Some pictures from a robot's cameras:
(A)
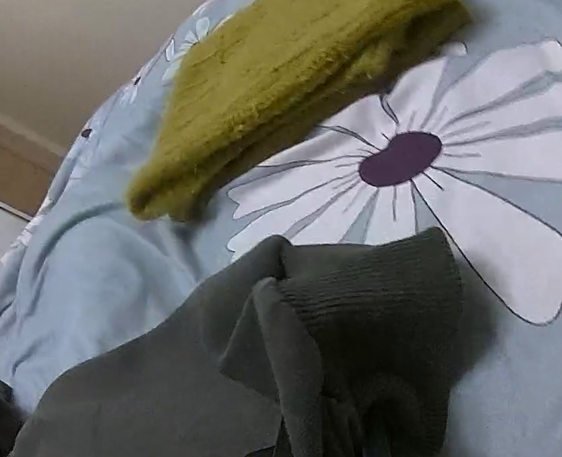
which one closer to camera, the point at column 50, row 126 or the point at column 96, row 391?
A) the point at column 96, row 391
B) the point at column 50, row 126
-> A)
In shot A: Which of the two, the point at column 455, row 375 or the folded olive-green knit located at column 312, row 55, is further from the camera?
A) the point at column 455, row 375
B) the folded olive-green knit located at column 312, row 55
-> B)
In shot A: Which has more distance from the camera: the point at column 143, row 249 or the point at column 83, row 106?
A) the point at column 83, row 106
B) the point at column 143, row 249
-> A)
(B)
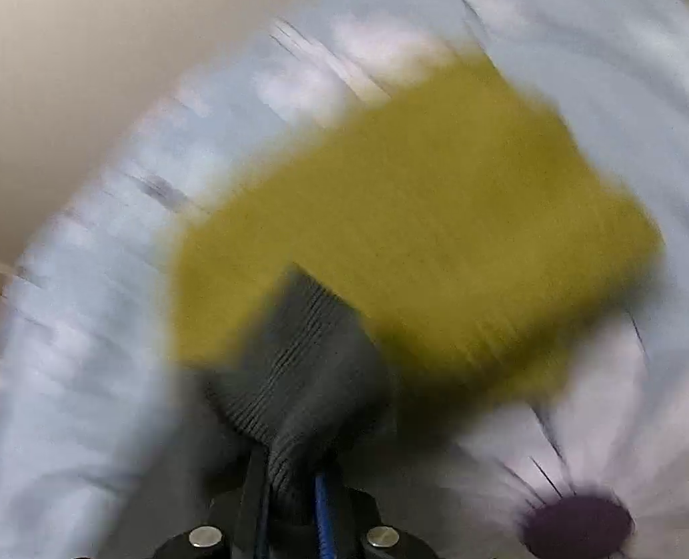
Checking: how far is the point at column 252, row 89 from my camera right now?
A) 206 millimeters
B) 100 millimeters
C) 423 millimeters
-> C)
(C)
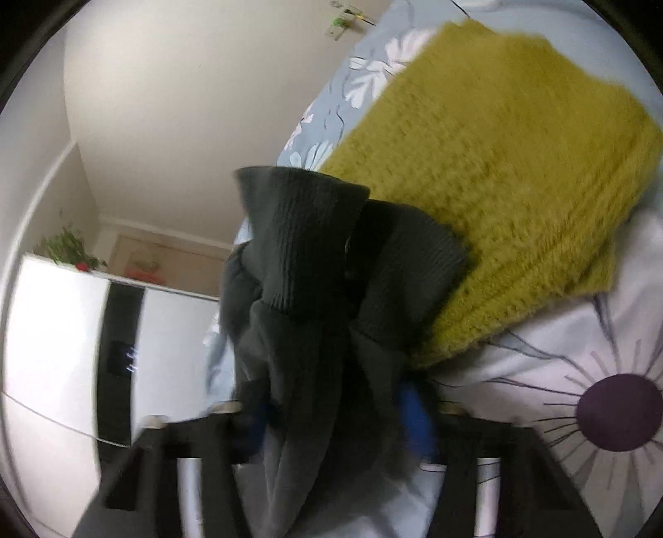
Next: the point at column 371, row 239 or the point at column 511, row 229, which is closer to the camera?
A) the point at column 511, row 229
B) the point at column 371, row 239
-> A)
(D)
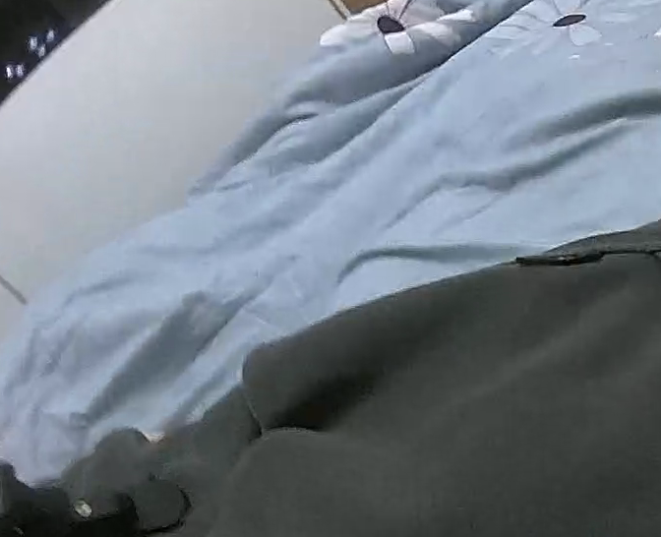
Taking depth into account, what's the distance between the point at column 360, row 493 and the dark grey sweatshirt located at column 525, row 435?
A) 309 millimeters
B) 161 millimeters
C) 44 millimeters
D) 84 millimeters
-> C)
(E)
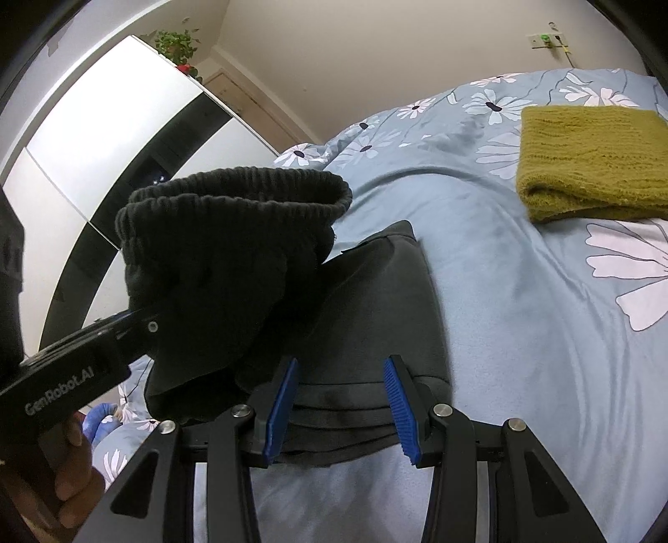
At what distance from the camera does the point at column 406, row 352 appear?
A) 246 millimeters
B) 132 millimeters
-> B)
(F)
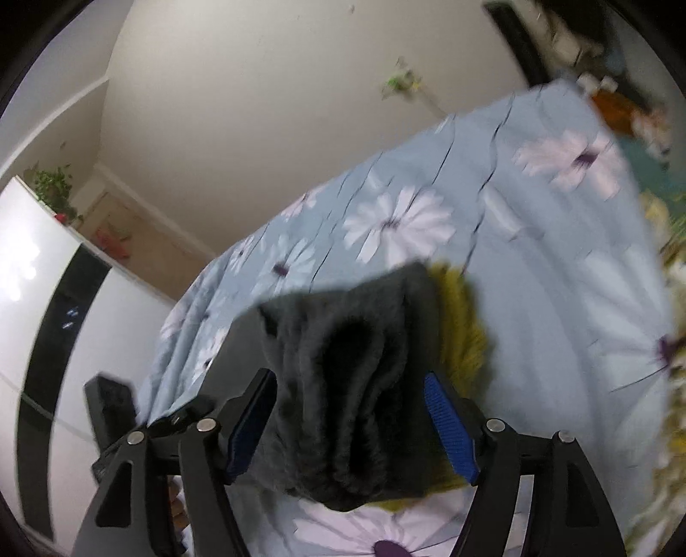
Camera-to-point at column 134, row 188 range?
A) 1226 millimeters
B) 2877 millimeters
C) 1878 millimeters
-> C)
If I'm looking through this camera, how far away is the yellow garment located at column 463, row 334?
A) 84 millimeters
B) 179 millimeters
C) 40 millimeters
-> B)
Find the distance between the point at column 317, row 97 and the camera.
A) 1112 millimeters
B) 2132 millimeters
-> A)
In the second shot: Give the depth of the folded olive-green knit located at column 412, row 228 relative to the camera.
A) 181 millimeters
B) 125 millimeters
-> A)
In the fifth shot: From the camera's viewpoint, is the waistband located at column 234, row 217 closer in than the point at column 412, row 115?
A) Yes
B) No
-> A)
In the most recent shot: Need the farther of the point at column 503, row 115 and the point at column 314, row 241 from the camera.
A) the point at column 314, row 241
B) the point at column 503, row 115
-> A)
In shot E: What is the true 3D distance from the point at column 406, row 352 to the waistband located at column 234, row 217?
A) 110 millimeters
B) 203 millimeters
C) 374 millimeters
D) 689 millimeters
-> A)
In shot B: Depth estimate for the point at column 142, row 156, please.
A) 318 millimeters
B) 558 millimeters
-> B)
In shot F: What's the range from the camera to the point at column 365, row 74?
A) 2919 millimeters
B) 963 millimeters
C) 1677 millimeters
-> B)
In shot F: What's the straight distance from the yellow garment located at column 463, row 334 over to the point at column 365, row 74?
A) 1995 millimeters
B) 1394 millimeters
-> B)
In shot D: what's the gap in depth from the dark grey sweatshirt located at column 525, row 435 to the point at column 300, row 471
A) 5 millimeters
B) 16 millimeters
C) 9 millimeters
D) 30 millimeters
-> D)
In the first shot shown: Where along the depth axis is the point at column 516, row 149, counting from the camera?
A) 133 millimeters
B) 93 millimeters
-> A)
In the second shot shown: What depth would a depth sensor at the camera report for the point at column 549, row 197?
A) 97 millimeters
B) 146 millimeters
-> B)
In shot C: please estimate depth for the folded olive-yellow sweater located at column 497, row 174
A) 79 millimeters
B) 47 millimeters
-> A)
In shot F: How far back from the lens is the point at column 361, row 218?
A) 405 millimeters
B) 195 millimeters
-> A)
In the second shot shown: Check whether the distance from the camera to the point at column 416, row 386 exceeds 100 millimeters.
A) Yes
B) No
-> A)
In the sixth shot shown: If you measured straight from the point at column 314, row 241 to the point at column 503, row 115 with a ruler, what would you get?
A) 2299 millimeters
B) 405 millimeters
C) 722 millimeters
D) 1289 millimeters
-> B)
